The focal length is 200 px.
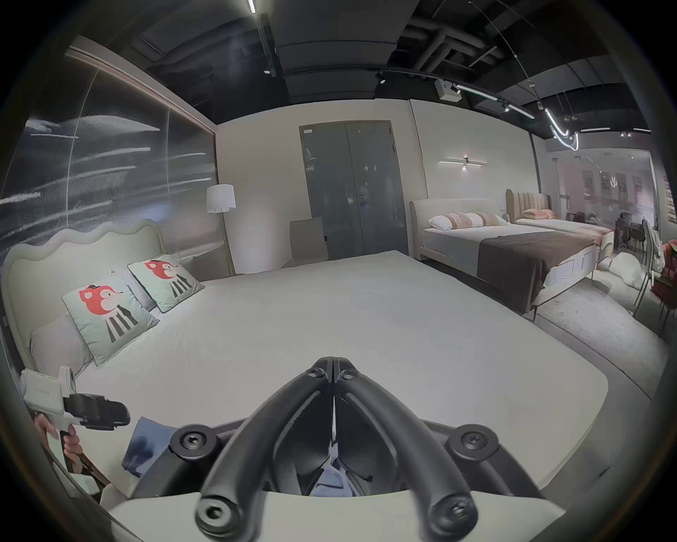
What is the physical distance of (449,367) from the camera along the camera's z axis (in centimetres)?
34.1

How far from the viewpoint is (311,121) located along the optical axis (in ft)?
8.260

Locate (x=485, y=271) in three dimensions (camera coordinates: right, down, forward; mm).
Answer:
(1346, -3, 1520)

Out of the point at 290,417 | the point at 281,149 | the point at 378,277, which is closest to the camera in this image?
the point at 290,417

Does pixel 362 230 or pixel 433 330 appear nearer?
pixel 433 330

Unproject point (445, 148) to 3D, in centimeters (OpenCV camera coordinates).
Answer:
(183.9, -213.6, 272.1)

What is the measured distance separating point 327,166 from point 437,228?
185.9 cm

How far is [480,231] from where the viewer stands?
202.0 centimetres

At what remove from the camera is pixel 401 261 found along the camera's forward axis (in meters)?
1.186

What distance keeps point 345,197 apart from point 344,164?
20.04 inches

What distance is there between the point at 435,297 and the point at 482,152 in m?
3.984

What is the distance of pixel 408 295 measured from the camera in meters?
0.707

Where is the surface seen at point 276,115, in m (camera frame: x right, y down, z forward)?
(-0.975, -2.456, 2.435)

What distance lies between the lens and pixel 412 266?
3.404ft

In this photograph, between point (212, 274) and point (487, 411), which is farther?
point (212, 274)

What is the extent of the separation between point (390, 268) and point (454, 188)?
2898 mm

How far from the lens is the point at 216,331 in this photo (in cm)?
61.1

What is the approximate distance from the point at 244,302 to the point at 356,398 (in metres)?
0.911

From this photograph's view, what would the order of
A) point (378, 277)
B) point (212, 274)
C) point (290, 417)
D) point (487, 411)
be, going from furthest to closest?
1. point (212, 274)
2. point (378, 277)
3. point (487, 411)
4. point (290, 417)

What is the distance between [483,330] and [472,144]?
4024 mm

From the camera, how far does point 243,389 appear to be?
0.353m

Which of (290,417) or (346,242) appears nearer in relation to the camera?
(290,417)

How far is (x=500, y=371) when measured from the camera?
282 millimetres
